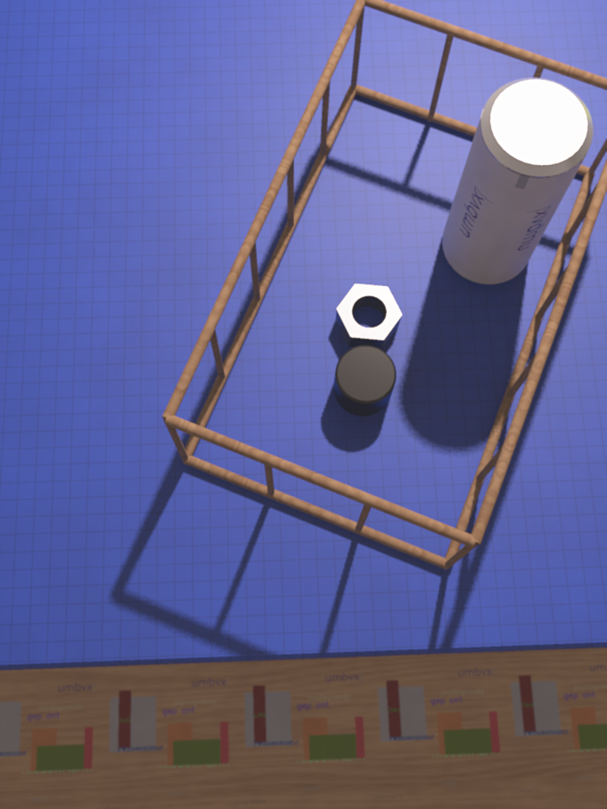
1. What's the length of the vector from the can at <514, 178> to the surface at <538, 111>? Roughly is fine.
33 mm
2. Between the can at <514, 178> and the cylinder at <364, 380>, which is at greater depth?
The cylinder
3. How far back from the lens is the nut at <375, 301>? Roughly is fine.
569 mm
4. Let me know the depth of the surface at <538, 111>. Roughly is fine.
463 mm
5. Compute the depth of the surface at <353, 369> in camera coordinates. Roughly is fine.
538 mm
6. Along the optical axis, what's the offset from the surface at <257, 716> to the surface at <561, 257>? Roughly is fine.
-829 mm
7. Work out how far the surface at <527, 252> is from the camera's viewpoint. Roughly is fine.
547 mm
